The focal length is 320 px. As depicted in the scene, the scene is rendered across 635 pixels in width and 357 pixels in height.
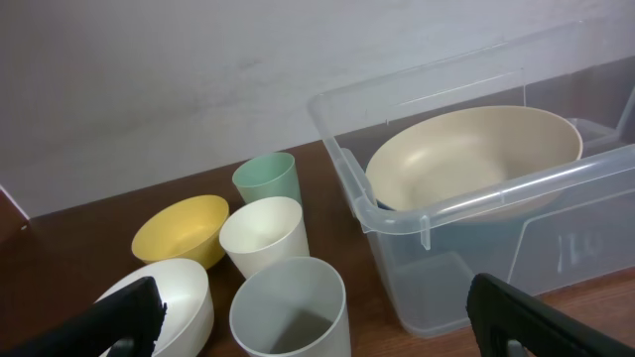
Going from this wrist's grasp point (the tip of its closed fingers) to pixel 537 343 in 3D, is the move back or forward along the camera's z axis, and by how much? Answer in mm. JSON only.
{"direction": "back", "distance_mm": 28}

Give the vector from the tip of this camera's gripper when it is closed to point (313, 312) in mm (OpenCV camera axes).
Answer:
(-4, 71, 157)

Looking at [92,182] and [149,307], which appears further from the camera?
[92,182]

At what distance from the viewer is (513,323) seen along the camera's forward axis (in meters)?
0.07

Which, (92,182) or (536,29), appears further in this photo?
(92,182)

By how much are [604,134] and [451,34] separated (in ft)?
0.92

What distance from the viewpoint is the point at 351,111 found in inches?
16.09

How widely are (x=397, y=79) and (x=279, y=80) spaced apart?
0.794 feet

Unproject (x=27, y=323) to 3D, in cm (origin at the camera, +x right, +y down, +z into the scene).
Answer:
(-34.2, 16.9, 37.5)

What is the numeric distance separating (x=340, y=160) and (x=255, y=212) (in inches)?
4.72

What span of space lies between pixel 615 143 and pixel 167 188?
68.3cm

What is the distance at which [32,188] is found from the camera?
2.005 feet

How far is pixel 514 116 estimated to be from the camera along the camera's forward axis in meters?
0.36

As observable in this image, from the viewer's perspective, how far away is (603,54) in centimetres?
40.5

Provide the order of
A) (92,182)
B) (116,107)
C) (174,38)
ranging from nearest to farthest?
1. (174,38)
2. (116,107)
3. (92,182)

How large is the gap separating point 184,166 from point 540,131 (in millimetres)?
567

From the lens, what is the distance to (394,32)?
1.801ft

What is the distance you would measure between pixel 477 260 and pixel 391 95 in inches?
10.08

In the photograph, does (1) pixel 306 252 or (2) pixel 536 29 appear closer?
(1) pixel 306 252

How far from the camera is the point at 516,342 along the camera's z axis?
0.255 ft

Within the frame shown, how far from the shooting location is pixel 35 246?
53.4cm

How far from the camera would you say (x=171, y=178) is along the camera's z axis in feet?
2.06

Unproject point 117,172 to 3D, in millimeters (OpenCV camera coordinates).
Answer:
(-383, -14, 609)

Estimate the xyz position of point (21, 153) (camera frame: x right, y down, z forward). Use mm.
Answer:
(-542, -48, 580)

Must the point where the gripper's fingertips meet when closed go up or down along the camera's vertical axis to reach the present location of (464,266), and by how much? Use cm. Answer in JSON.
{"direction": "down", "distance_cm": 2.2}

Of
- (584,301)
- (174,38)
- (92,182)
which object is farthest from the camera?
(92,182)

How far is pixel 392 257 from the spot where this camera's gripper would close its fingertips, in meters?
0.11
